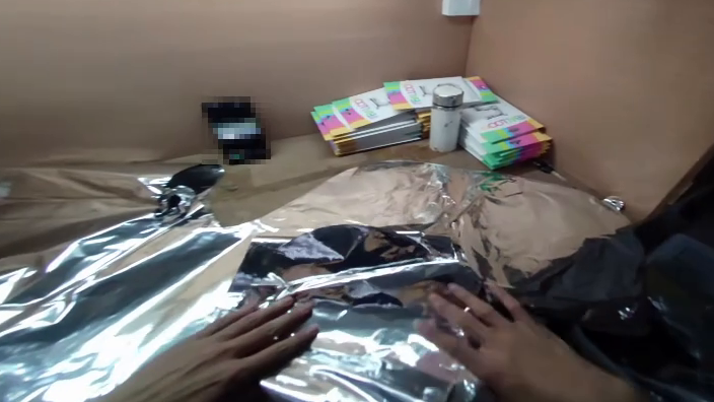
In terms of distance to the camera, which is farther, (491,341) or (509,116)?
(509,116)

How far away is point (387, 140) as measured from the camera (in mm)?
707

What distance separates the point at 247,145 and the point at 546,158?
0.620 meters

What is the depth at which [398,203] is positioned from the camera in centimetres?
59.0

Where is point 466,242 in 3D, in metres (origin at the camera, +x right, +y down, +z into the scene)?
(0.169, 0.088, 0.509)

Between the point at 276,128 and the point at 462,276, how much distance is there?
55.9 cm

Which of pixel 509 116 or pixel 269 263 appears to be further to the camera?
pixel 509 116

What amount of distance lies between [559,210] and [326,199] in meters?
0.418

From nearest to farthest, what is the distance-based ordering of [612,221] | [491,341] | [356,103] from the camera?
[491,341]
[612,221]
[356,103]

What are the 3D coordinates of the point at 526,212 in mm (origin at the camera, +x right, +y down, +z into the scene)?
(292, 36, 535)

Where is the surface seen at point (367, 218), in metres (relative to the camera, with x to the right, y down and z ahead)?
(0.021, 0.036, 0.579)

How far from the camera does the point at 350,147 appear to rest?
0.698 meters

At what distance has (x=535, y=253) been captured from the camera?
479mm

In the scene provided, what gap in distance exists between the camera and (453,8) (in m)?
0.555

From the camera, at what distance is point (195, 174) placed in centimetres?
70.0

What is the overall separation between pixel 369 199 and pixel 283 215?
5.49 inches

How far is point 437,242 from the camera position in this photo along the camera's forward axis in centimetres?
48.4

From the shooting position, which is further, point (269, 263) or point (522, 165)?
point (522, 165)

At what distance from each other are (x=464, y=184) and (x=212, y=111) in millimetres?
513

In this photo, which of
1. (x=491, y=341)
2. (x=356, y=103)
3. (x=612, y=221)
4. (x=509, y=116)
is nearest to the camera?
(x=491, y=341)

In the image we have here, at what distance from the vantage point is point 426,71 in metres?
0.706

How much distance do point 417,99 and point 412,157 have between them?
0.168 metres

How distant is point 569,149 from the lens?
53.9 centimetres
